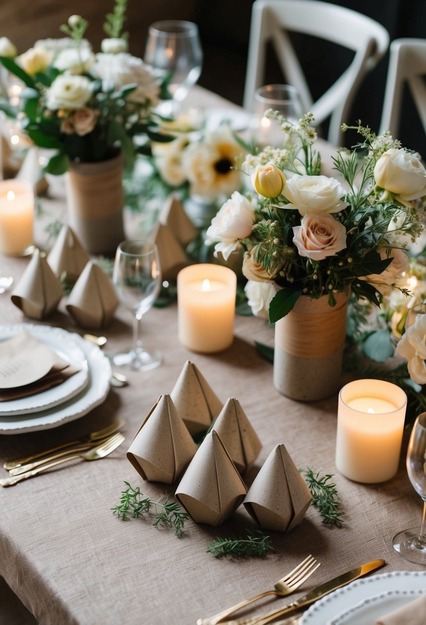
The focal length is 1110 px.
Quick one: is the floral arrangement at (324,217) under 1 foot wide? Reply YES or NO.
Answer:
YES
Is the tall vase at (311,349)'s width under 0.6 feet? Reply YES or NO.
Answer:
YES
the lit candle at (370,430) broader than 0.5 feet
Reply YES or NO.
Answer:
NO
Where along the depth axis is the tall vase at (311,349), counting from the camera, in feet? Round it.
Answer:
I'd estimate 4 feet.
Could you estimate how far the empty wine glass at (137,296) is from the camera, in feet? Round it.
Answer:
5 feet, roughly.
